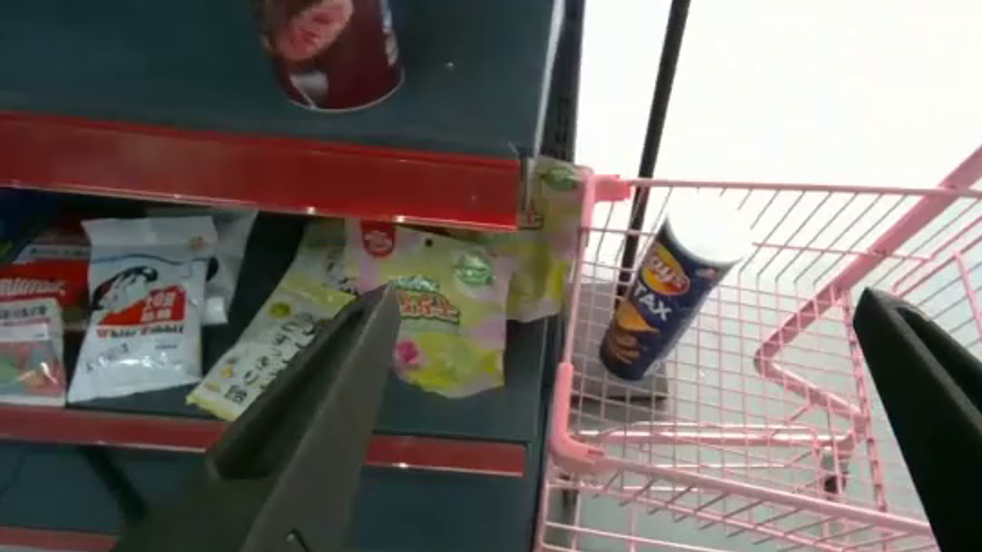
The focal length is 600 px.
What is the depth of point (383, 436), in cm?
65.3
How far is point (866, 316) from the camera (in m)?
0.119
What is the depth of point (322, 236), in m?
0.764
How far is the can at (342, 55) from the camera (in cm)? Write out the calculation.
Real size ≈ 6.0 cm
Edge pixels: (271, 55), (398, 55)
Size in pixels = 398 − 271 = 127 px
Distance = focal length × real size / size in pixels = 600 × 6.0 / 127 = 28.3 cm
